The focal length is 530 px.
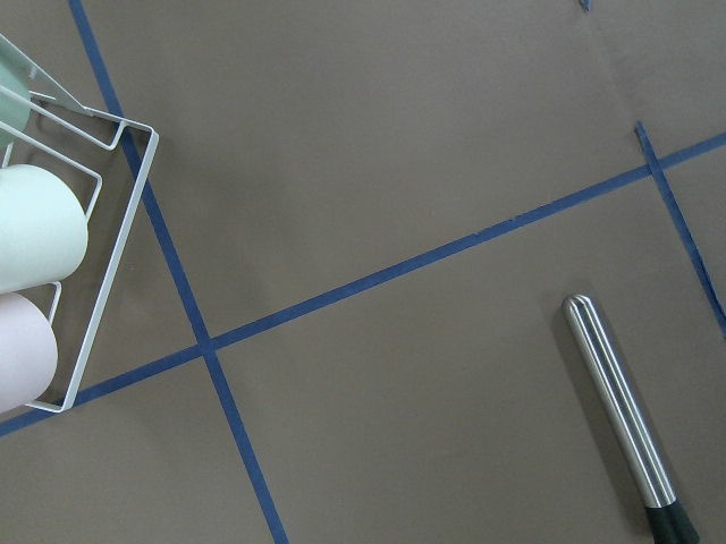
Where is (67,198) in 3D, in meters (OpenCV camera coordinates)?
(-0.178, -0.046, 0.318)

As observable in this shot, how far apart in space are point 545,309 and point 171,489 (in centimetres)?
32.5

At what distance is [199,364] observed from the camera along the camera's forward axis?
0.412 meters

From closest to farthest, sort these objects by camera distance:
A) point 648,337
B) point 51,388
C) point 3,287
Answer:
1. point 3,287
2. point 51,388
3. point 648,337

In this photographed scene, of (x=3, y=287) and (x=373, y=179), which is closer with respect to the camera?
(x=3, y=287)

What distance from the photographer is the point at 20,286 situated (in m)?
0.302

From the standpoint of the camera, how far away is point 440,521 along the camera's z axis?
0.413m

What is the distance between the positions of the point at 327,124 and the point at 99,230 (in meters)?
0.199

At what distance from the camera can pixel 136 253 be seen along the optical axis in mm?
415

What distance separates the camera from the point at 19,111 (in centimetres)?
33.5

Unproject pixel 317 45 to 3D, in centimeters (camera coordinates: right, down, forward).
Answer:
(-3.9, -19.0, 43.7)

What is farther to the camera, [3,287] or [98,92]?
[98,92]

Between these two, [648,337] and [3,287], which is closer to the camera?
[3,287]

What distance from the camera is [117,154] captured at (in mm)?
420

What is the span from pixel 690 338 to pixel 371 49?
35.8 cm

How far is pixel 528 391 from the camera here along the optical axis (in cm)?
42.5

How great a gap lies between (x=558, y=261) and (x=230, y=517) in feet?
1.082

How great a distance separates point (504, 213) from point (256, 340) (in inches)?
8.88

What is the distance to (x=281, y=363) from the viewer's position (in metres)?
0.416

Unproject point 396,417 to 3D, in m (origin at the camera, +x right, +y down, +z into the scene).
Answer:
(0.026, 0.113, 0.417)

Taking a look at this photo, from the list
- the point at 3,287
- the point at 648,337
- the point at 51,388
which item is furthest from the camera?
the point at 648,337

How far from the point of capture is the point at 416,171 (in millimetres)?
434

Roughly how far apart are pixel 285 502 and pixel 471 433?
155mm
